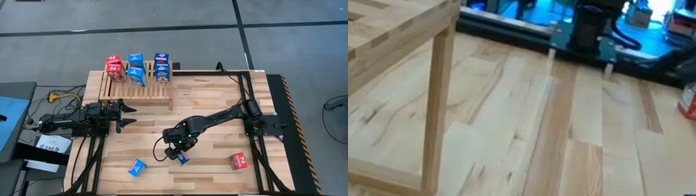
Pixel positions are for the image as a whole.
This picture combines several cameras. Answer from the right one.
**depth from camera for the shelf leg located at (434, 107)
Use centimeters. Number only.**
30.6

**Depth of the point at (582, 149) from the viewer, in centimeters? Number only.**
47.3

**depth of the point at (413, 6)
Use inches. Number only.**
8.8

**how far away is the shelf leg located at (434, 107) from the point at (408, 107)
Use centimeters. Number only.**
18.1

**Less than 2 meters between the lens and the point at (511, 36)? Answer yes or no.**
Yes

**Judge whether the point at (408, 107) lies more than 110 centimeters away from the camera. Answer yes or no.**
No

